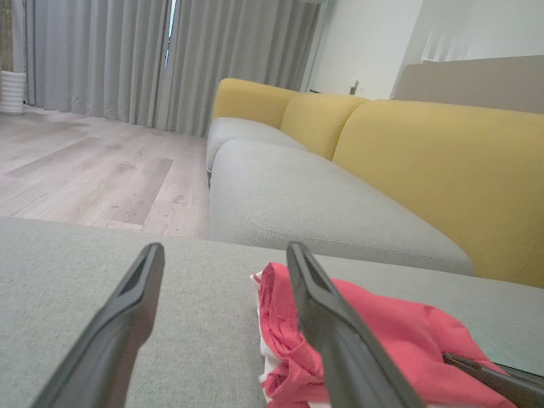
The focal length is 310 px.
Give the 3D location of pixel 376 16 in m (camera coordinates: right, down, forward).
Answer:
(0.678, -1.234, 2.231)

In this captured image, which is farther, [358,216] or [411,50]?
[411,50]

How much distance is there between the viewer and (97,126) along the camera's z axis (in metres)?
2.825

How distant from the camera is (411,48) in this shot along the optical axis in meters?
1.821

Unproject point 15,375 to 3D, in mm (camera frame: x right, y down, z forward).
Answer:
(-159, 107, 161)

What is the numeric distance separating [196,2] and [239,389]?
3750 mm

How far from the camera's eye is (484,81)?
1.315m

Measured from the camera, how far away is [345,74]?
2.536m

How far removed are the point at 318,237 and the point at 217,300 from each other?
0.379 m

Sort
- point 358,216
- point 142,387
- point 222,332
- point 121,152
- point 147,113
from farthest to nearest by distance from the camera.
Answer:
point 147,113 > point 121,152 > point 358,216 > point 222,332 > point 142,387

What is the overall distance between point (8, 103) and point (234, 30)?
229.1 cm

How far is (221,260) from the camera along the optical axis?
14.57 inches

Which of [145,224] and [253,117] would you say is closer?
[145,224]

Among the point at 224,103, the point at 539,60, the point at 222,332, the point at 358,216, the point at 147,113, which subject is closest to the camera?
the point at 222,332

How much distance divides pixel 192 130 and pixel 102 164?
188.7cm

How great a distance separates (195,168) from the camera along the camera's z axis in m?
2.176

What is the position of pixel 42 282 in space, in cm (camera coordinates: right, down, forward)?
(-20.5, 7.0, 24.5)

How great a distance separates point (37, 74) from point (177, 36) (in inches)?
61.12

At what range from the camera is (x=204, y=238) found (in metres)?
1.229

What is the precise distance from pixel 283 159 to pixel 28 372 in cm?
105.0

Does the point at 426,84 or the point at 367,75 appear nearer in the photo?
the point at 426,84

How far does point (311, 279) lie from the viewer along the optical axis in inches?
3.47

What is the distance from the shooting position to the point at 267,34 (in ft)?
11.203
